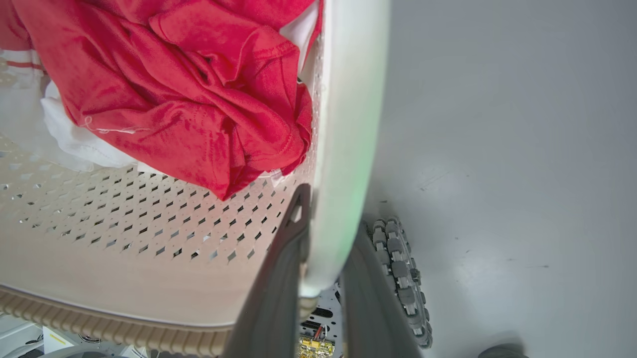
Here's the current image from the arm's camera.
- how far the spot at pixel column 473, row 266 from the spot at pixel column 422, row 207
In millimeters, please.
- They're about 173 millimeters apart.
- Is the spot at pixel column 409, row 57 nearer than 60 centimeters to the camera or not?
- yes
